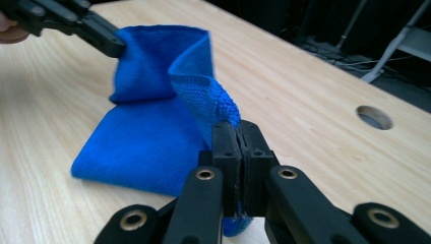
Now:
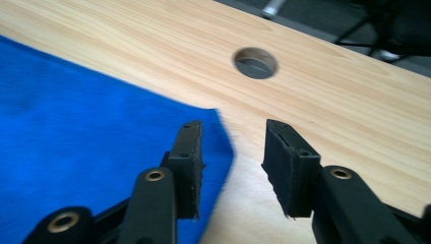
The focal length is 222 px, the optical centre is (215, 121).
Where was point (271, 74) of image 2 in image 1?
[386, 129]
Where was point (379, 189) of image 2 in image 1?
out of view
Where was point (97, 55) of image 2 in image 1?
[263, 85]
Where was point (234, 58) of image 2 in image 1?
[357, 110]
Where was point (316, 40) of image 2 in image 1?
[427, 114]
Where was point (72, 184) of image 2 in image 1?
hidden
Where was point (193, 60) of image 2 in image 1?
[327, 104]
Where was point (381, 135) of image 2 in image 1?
out of view
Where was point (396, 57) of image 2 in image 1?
out of view
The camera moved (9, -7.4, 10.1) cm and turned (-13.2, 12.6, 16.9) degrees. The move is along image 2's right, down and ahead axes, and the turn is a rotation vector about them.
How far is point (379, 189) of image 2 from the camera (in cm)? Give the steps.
Match in image 1: out of view, so can't triangulate
Depth by eye ≈ 17.4 cm
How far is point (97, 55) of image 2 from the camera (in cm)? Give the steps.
Match in image 1: (263, 85)
Lens distortion: small
With the camera's turn undone = (263, 85) rotated by (13.2, -12.6, -16.9) degrees = (195, 25)
Shift in x = 195 - 97 = 98 px
Pixels from centre = 195 - 215 = -20 px
Depth = (focal length × move right - pixels from centre × move ahead) / shift = (222 × 9 - (-20) × 10.1) / 98 = (1998 - (-202)) / 98 = 2200 / 98 = 22.4 cm
